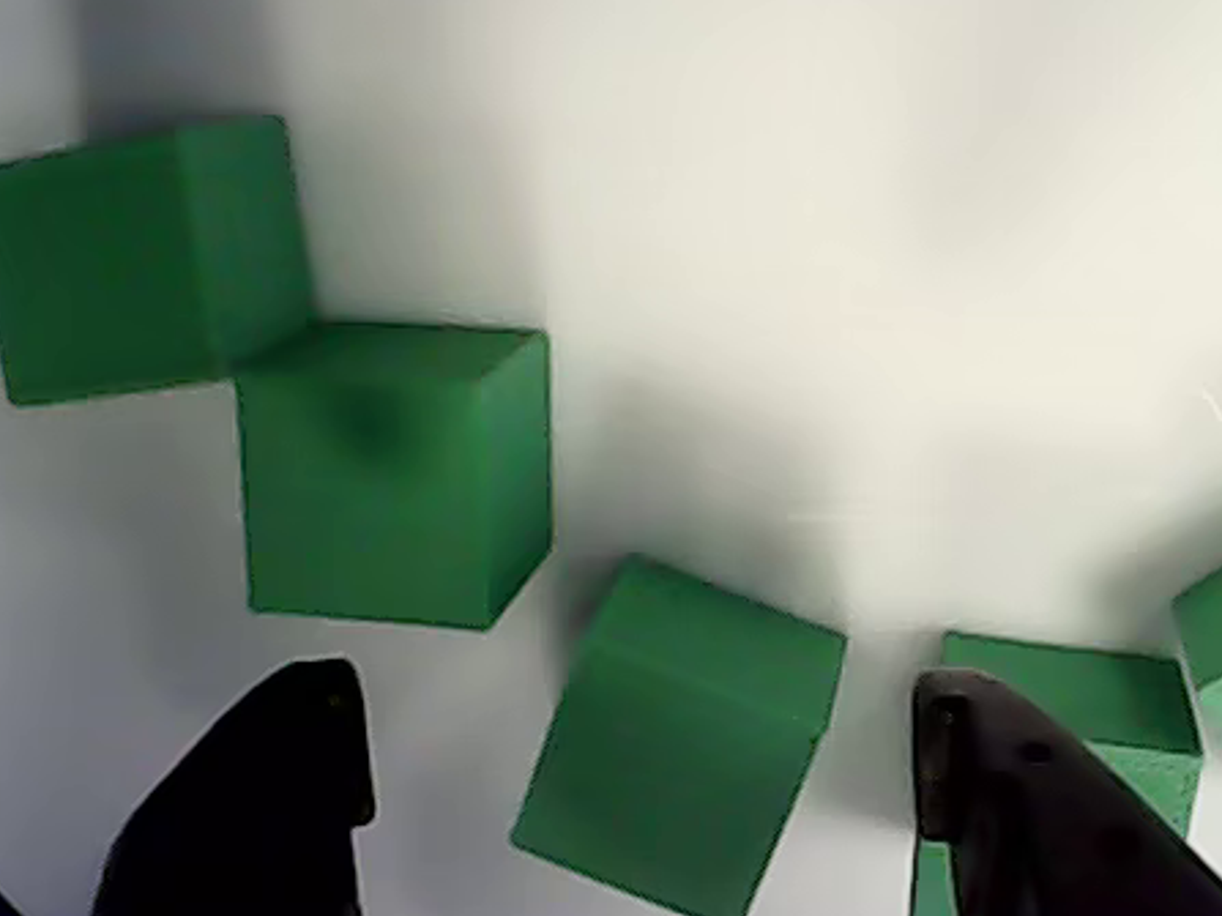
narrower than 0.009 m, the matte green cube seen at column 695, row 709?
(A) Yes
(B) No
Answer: (B)
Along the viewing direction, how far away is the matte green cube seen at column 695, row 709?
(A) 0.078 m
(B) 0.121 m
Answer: (B)
